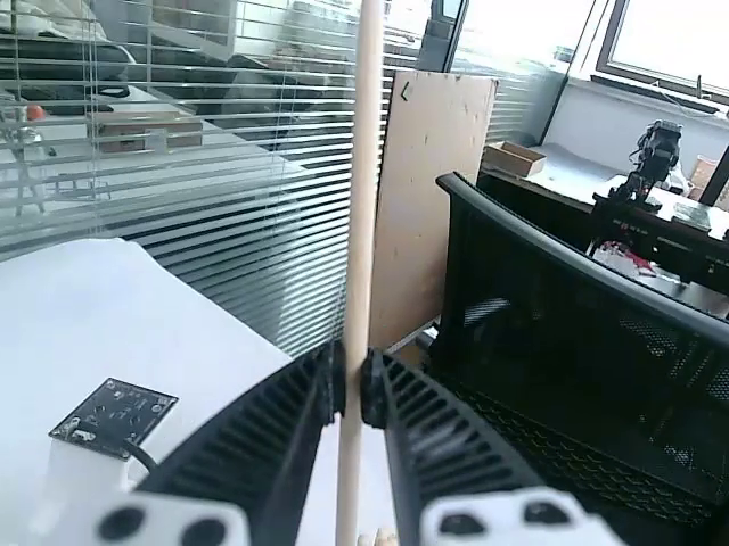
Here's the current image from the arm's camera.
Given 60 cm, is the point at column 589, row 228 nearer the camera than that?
no
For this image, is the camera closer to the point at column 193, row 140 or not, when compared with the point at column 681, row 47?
yes
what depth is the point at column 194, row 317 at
About 57.6 cm from the camera.
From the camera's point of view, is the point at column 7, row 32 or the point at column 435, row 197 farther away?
It would be the point at column 435, row 197.
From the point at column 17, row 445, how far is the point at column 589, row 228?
Straight line: 122.2 cm.
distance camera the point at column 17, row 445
About 39.5 cm from the camera.
